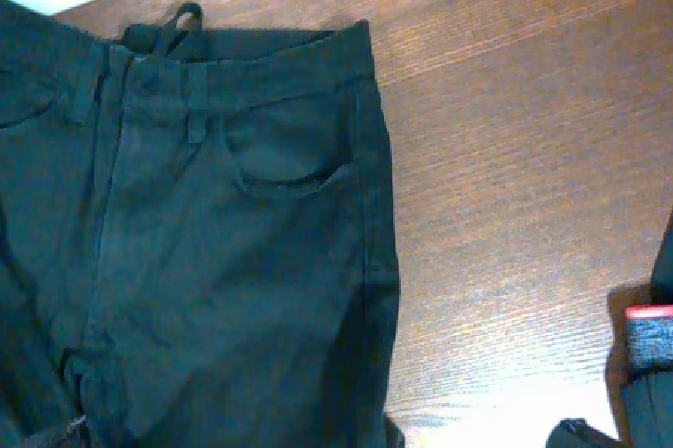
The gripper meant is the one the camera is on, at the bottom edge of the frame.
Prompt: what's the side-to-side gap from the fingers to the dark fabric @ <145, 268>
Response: Should be 14.1 centimetres left.

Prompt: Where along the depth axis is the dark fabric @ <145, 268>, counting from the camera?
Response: Close to 37.9 centimetres.

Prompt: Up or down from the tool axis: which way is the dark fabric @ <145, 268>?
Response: Shift down.

